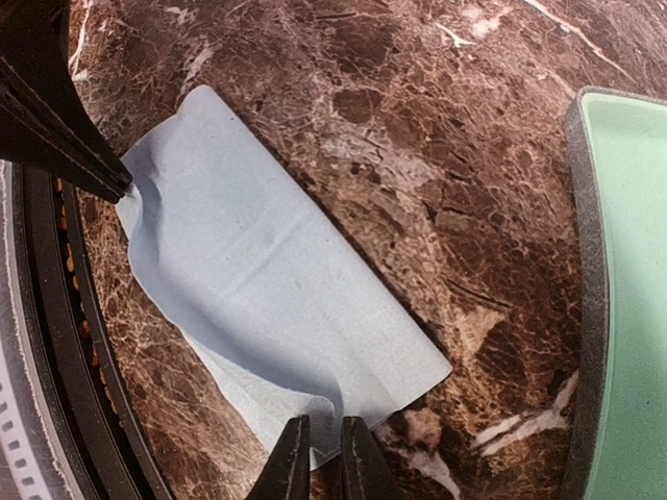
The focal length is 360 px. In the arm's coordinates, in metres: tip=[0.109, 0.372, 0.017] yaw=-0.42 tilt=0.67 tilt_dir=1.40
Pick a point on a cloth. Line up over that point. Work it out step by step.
Cloth: pixel (295, 327)
Where the gripper would land: (330, 423)
Error right in the image ≈ -0.010 m
Error up in the image ≈ 0.030 m
Image right, in the arm's axes = (cos(yaw), sin(yaw)) = (cos(-0.42), sin(-0.42)) = (0.913, -0.408)
Image up, in the arm's axes = (-sin(yaw), cos(yaw)) = (0.408, 0.913)
Move = error right * image right + error up * image up = -0.010 * (0.913, -0.408) + 0.030 * (0.408, 0.913) = (0.003, 0.031) m
Goal = tip + move = (0.109, 0.372) + (0.003, 0.031) = (0.112, 0.403) m
Length of the move = sqrt(0.003^2 + 0.031^2) = 0.031 m
Lined up before moving (within 0.02 m)? 0.031 >= 0.02, so no
